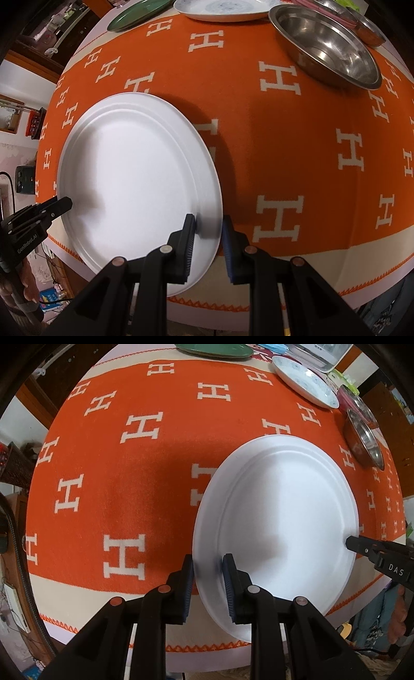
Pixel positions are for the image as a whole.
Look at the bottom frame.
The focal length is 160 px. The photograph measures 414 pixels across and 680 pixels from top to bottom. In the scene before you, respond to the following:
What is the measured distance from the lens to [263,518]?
0.464 feet

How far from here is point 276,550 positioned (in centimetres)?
14.4

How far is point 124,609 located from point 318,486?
0.206 meters

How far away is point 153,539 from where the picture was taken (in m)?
0.142

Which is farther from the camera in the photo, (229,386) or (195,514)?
(229,386)

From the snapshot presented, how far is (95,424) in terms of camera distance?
148mm

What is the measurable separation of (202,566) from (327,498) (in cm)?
16.3

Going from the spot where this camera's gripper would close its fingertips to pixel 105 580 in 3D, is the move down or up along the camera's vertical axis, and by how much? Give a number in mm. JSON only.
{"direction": "down", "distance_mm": 28}

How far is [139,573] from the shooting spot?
0.136m

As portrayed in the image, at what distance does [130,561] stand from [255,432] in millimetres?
202

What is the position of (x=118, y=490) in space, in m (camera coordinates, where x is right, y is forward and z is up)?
(-0.089, 0.143, 0.030)

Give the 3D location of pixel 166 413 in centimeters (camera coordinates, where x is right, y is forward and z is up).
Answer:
(-4.8, 16.0, 12.9)

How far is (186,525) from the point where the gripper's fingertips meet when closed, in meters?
0.038

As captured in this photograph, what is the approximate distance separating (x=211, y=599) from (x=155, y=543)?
72 millimetres

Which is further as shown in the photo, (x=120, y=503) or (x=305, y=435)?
(x=305, y=435)

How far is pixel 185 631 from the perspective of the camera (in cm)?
13.4

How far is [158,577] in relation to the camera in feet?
0.453

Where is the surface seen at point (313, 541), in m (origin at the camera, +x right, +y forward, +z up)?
(0.121, 0.148, -0.025)

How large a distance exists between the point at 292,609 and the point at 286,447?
14.2 cm

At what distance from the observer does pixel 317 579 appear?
14.4cm

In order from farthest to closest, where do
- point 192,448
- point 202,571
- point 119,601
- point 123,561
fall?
point 192,448
point 123,561
point 202,571
point 119,601

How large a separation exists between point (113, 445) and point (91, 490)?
0.191ft

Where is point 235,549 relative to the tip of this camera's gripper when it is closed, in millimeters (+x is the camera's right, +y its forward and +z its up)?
(25, 3, 9)

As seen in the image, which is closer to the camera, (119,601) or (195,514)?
(119,601)

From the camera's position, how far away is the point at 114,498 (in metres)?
0.142

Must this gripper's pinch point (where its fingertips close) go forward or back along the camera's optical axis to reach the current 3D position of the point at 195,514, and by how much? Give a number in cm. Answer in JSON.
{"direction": "forward", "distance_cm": 1.9}

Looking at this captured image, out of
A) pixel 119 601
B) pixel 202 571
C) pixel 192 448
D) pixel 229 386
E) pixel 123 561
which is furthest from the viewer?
pixel 229 386
